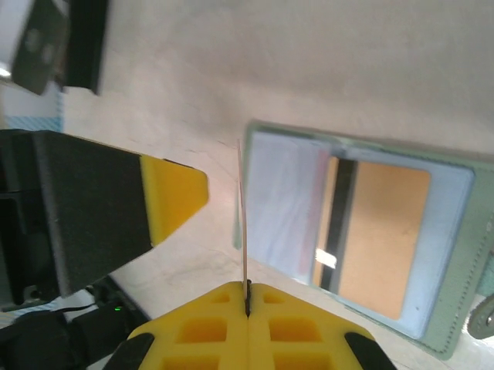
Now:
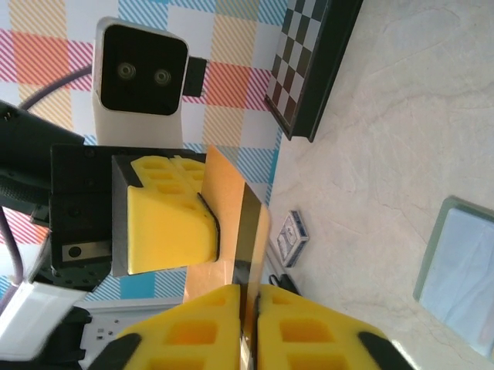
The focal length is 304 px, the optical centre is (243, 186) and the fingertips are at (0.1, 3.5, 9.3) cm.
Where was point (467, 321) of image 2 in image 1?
[286, 254]
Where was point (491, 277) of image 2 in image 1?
[302, 197]
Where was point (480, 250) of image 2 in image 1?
[288, 171]
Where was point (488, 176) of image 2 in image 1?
[282, 88]
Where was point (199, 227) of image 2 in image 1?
out of view
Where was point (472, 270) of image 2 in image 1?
[284, 196]
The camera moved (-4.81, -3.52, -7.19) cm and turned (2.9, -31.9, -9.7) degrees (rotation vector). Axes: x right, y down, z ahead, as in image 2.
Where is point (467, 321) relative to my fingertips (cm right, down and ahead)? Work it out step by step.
Same point in image 1: (286, 254)
Lens distortion: small, but the point shifts too little to triangulate reliably
Depth by eye ≈ 23.5 cm
Right of the camera ≈ 17.5 cm
Down from the camera ≈ 10.6 cm
Offset = (right, down, depth) - fingertips = (17.5, 10.6, 23.5) - (0.1, 3.5, 9.3) = (17.4, 7.1, 14.2) cm
Between the fingers? no
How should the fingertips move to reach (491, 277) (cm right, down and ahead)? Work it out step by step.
Same point in image 1: (302, 197)
Lens distortion: small, but the point shifts too little to triangulate reliably
Depth by eye ≈ 22.0 cm
Right of the camera ≈ 18.1 cm
Down from the camera ≈ 6.7 cm
Offset = (right, down, depth) - fingertips = (18.1, 6.7, 22.0) - (0.1, 3.5, 9.3) = (18.0, 3.2, 12.7) cm
Between the fingers? no
